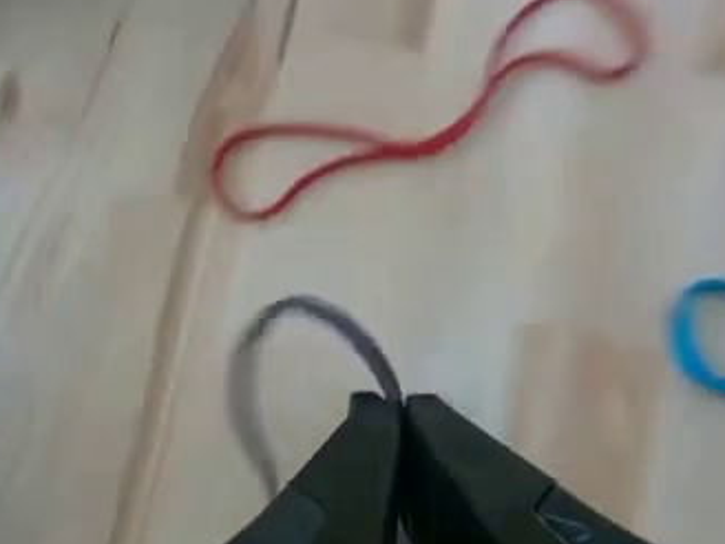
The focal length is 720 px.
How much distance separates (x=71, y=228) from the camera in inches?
8.53

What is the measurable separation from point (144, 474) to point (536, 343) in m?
0.119

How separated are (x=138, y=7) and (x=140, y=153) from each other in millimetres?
51

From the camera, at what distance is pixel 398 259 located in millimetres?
217

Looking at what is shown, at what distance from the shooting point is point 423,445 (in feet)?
0.286

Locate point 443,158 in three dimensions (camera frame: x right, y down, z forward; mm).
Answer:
(25, -35, 225)

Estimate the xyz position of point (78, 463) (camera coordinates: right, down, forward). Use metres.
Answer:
(-0.082, 0.055, 0.200)

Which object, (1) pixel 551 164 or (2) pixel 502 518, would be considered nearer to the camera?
(2) pixel 502 518

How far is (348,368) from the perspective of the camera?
0.684ft

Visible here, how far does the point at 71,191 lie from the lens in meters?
0.220

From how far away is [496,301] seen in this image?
0.703 feet

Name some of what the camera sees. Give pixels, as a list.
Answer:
- thin grey rubber band (268, 346)
- red band (425, 147)

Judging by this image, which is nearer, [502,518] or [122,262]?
[502,518]

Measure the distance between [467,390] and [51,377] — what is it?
122 mm

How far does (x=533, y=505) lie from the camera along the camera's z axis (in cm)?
7.0

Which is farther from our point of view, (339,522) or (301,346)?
(301,346)

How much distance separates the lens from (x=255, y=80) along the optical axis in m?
0.230

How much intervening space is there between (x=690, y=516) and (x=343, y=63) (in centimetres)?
17.0
